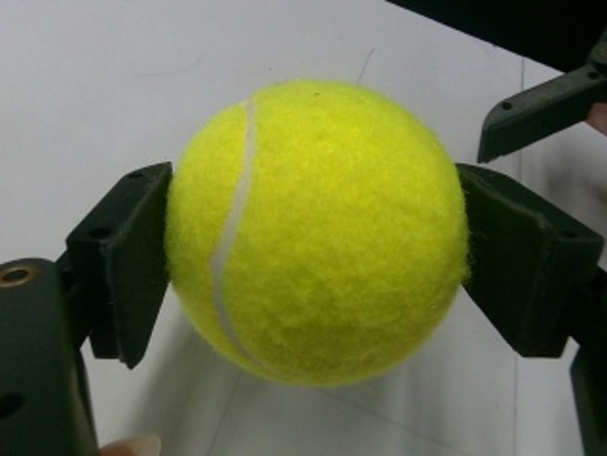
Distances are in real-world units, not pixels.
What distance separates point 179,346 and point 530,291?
95 mm

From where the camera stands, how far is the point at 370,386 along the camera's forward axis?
0.442 feet

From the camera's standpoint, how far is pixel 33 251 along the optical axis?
0.13 meters

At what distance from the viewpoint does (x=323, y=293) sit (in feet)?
0.24

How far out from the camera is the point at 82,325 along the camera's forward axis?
2.87 inches

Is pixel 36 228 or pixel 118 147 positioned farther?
pixel 118 147

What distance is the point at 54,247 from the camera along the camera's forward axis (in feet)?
0.42

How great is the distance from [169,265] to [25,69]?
0.441ft

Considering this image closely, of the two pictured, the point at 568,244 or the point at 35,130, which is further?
the point at 35,130

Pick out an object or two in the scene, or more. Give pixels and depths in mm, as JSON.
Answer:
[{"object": "yellow tennis ball", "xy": [319, 234], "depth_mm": 72}]

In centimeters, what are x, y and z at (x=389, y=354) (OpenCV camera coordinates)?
(1.7, 2.5, 8.2)

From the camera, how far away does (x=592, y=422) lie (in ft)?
0.22

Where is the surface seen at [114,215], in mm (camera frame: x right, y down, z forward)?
(-37, -2, 78)

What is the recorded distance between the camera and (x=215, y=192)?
7.7 centimetres

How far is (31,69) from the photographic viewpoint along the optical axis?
0.17 m

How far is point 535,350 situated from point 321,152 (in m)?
0.06

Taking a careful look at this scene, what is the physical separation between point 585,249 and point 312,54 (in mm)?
184

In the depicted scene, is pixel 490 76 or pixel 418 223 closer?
pixel 418 223
